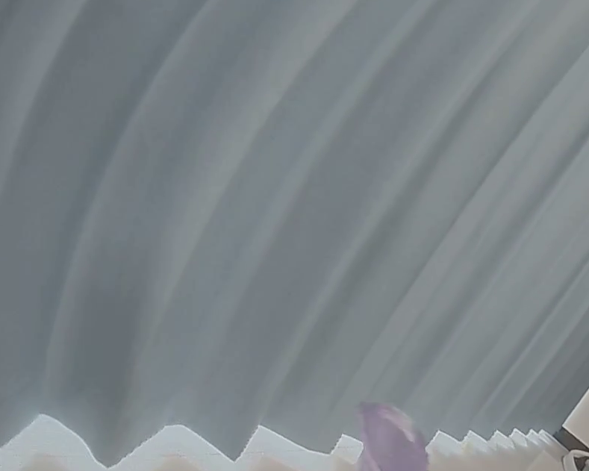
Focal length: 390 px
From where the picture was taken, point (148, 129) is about 48 centimeters away.
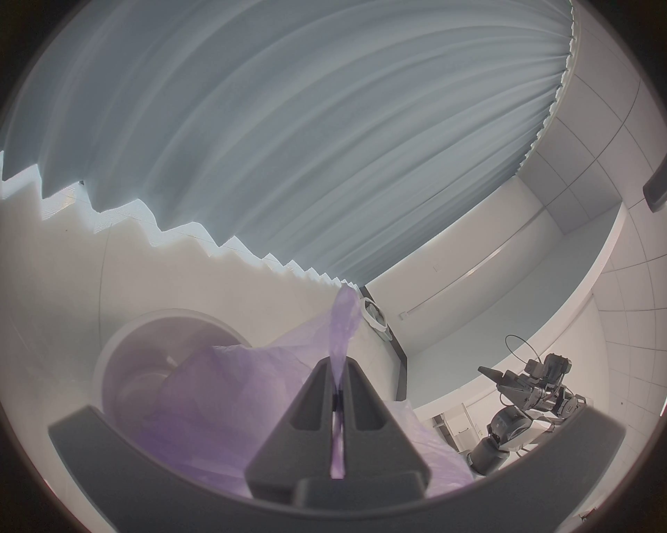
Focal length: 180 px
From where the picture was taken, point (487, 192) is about 155 centimeters away.
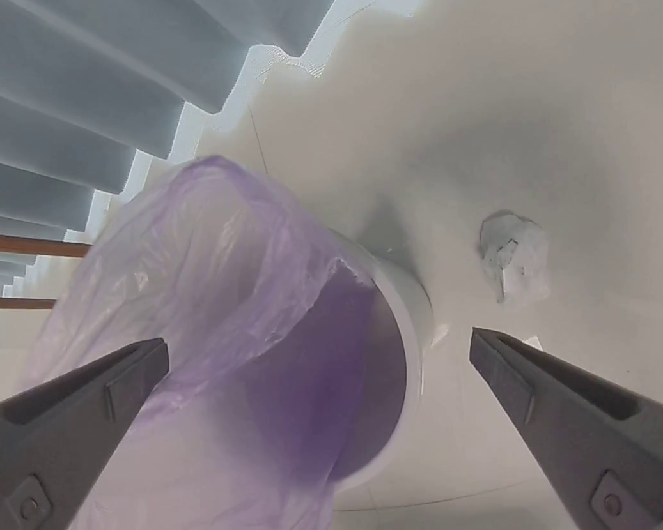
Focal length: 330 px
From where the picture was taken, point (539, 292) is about 37 centimeters away.
